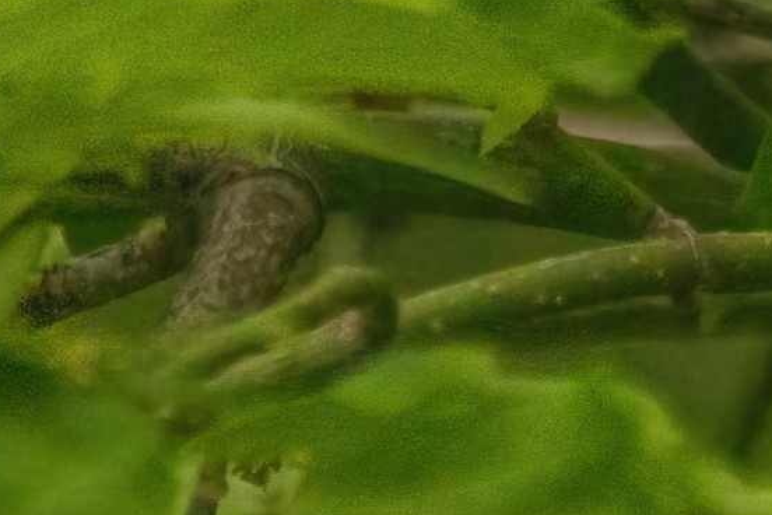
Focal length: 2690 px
What is the distance between the camera and the green leaf near x=358, y=139? (Unit: cm) No need to be exact. Leave out the unit. 38
